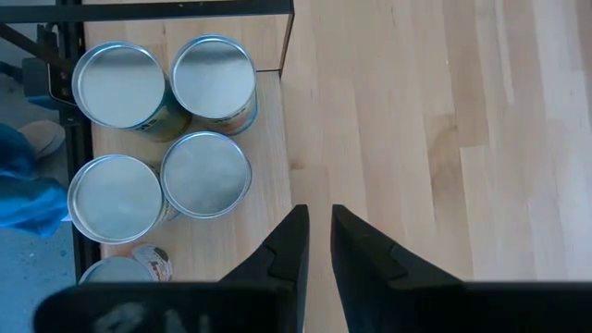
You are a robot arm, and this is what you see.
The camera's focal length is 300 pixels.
- how far left right up down to get on the can seen at <213, 73>
(1) right by 7.8 centimeters / up by 4.1 centimeters
(2) left by 7.8 centimeters / up by 4.1 centimeters
(3) right by 7.8 centimeters / down by 4.1 centimeters
(4) left by 7.8 centimeters / down by 4.1 centimeters
- 2
- How far does the hand have to reach forward to get level with the can seen at <213, 73>?
(1) 4.1 centimeters
(2) 8.1 centimeters
(3) 15.7 centimeters
- 3
